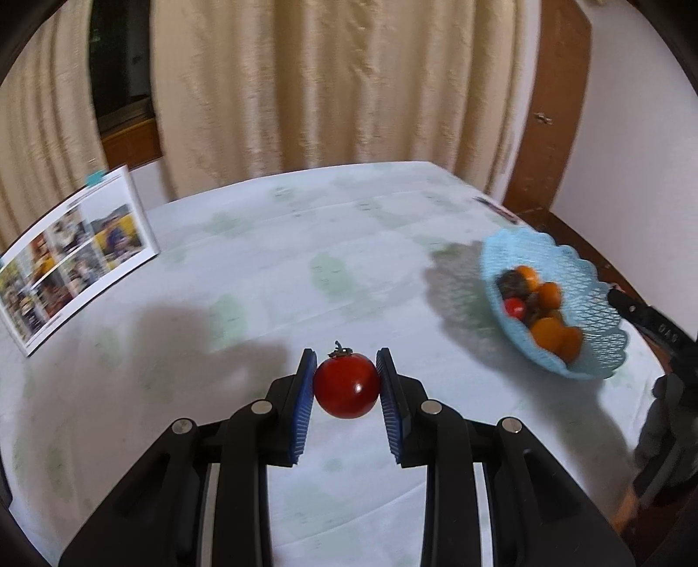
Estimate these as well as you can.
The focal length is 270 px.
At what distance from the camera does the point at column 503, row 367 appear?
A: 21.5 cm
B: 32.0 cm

A

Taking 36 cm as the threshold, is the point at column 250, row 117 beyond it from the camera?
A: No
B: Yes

B

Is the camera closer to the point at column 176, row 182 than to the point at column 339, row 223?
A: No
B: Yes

A

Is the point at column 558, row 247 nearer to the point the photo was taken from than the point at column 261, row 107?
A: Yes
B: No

A

